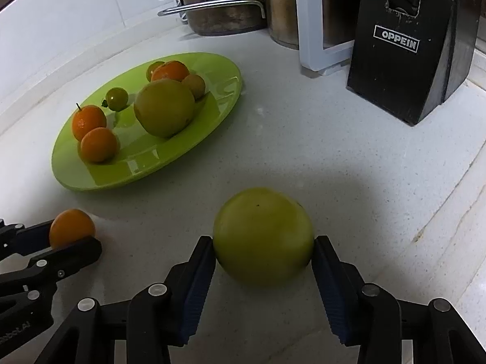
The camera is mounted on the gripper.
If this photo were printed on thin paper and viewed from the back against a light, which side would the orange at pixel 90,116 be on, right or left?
right

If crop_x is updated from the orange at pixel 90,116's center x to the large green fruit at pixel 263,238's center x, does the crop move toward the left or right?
right

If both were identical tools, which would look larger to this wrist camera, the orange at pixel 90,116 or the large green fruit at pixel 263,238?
the large green fruit

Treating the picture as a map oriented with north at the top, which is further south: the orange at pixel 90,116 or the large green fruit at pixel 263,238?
the large green fruit

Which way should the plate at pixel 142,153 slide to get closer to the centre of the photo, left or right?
right

